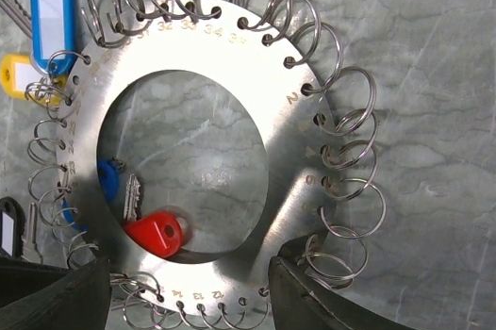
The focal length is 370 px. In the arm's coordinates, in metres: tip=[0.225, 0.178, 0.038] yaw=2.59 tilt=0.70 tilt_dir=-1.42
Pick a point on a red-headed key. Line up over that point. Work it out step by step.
Red-headed key: at (157, 233)
Going straight down, the gripper lands at: (220, 240)
Gap right in the image ≈ -0.029 m
Gap up in the image ≈ 0.002 m
Image right, in the arm's axes = (cos(yaw), sin(yaw)) = (cos(2.59), sin(2.59)) = (-0.852, 0.524)
Image up, in the arm's axes = (-sin(yaw), cos(yaw)) = (-0.524, -0.852)
Move = gap right · image right + gap up · image up = -0.029 · (-0.852, 0.524) + 0.002 · (-0.524, -0.852) = (0.024, -0.017) m
New position = tip + move = (0.225, 0.178) + (0.024, -0.017) = (0.249, 0.161) m
Length of the move = √(0.024² + (-0.017)²) = 0.029 m
Lined up before the move (within 0.02 m)? 0.029 ≥ 0.02, so no
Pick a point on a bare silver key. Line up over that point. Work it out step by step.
Bare silver key: at (132, 192)
Going straight down, the gripper lands at: (220, 240)
Gap right in the image ≈ -0.048 m
Gap up in the image ≈ 0.017 m
Image right, in the arm's axes = (cos(yaw), sin(yaw)) = (cos(2.59), sin(2.59)) = (-0.852, 0.524)
Image up, in the arm's axes = (-sin(yaw), cos(yaw)) = (-0.524, -0.852)
Move = gap right · image right + gap up · image up = -0.048 · (-0.852, 0.524) + 0.017 · (-0.524, -0.852) = (0.032, -0.040) m
New position = tip + move = (0.225, 0.178) + (0.032, -0.040) = (0.257, 0.138) m
Length of the move = √(0.032² + (-0.040)²) = 0.051 m
Lined up before the move (within 0.02 m)? 0.051 ≥ 0.02, so no
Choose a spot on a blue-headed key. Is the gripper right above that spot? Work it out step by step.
Blue-headed key: at (53, 11)
Going straight down, the gripper lands at: (220, 240)
Gap right in the image ≈ -0.082 m
Gap up in the image ≈ 0.101 m
Image right, in the arm's axes = (cos(yaw), sin(yaw)) = (cos(2.59), sin(2.59)) = (-0.852, 0.524)
Image up, in the arm's axes = (-sin(yaw), cos(yaw)) = (-0.524, -0.852)
Move = gap right · image right + gap up · image up = -0.082 · (-0.852, 0.524) + 0.101 · (-0.524, -0.852) = (0.017, -0.129) m
New position = tip + move = (0.225, 0.178) + (0.017, -0.129) = (0.242, 0.049) m
Length of the move = √(0.017² + (-0.129)²) = 0.130 m
Lined up (within 0.02 m)? 0.130 ≥ 0.02, so no
